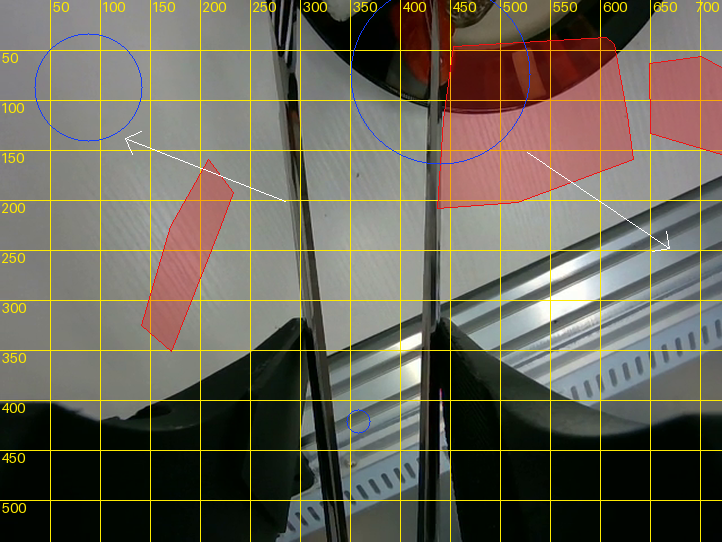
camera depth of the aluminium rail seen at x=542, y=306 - 0.315 m
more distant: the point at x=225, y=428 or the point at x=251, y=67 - the point at x=251, y=67
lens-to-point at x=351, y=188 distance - 0.270 m
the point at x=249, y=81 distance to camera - 0.243 m
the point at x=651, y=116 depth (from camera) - 0.276 m
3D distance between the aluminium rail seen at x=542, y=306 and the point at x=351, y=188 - 0.161 m
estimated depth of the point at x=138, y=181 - 0.254 m
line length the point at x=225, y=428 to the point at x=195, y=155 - 0.220 m
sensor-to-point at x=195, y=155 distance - 0.253 m
